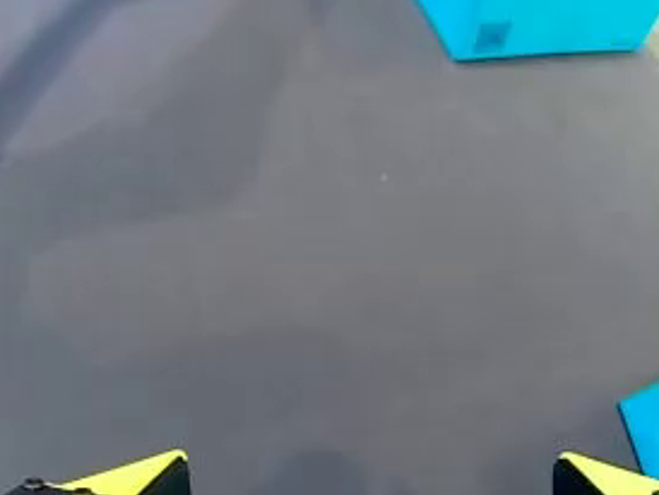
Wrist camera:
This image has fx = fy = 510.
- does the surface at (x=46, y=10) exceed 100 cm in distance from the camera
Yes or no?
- no
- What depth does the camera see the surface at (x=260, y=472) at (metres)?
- 0.362 m
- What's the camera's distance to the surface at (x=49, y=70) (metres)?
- 0.548 m
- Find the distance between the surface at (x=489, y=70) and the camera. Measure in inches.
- 21.5 in
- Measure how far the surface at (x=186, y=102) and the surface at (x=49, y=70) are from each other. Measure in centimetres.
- 21.8 cm
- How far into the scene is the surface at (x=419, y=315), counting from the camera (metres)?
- 0.419 m
